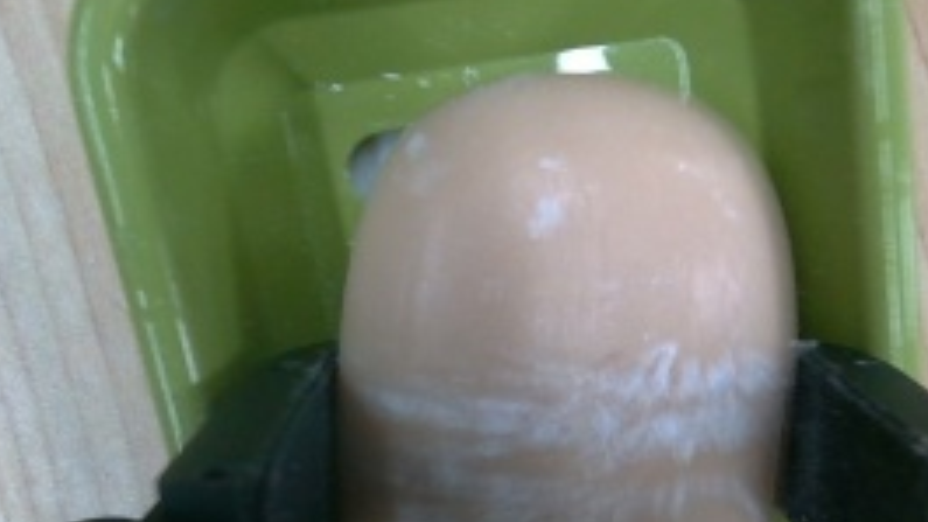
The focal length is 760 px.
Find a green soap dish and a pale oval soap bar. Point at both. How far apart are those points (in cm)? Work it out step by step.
Green soap dish: pixel (260, 57), depth ≈ 9.5 cm
Pale oval soap bar: pixel (569, 327), depth ≈ 7.0 cm
Gap across the image ≈ 5.1 cm
Depth gap = 9.5 − 7.0 = 2.5 cm
Distance = √(gap across the image² + depth gap²) = √(5.1² + 2.5²) = 5.7 cm
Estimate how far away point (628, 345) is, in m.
0.071
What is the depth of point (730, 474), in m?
0.078
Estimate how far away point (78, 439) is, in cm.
12.0
